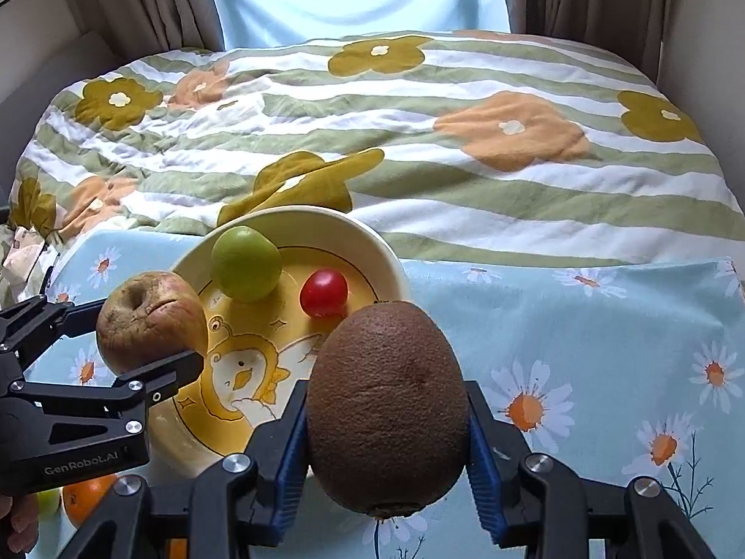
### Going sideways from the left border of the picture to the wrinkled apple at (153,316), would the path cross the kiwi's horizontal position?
no

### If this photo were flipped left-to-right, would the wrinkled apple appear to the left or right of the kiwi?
right

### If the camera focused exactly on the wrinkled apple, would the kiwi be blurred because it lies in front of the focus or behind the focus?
in front of the focus

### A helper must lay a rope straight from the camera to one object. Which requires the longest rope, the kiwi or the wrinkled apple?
the wrinkled apple

